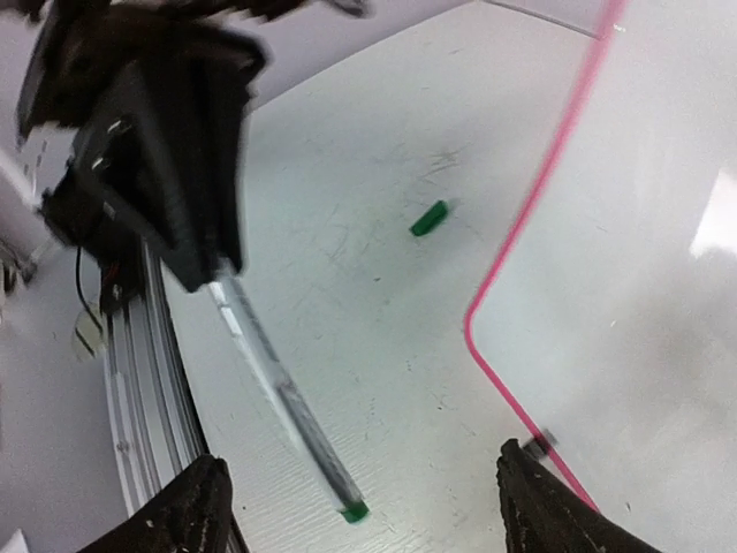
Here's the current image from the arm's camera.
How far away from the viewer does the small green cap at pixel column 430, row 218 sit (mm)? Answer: Roughly 358 mm.
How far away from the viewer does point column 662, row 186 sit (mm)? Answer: Roughly 133 mm.
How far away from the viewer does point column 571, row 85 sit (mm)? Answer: Roughly 409 mm.
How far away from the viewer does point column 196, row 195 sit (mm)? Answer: Roughly 116 mm.
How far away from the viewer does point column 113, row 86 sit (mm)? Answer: Roughly 101 mm.
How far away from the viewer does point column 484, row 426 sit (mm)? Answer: Roughly 253 mm.
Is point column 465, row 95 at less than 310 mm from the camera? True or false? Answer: False.
